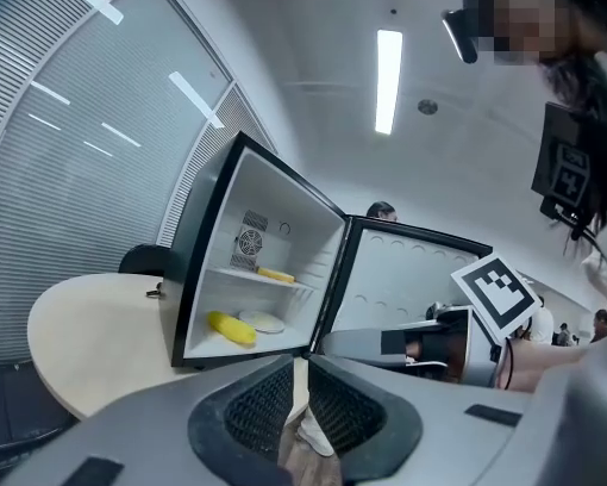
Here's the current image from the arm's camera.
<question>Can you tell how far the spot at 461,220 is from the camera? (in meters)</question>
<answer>Around 2.34 m.</answer>
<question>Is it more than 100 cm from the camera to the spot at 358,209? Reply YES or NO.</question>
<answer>YES</answer>
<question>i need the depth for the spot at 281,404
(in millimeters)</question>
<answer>About 78 mm.</answer>
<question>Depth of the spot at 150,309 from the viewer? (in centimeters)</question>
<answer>Looks like 43 cm.</answer>
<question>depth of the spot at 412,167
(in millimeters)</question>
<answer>Roughly 2618 mm.</answer>
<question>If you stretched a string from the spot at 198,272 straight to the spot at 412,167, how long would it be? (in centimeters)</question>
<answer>About 331 cm.</answer>
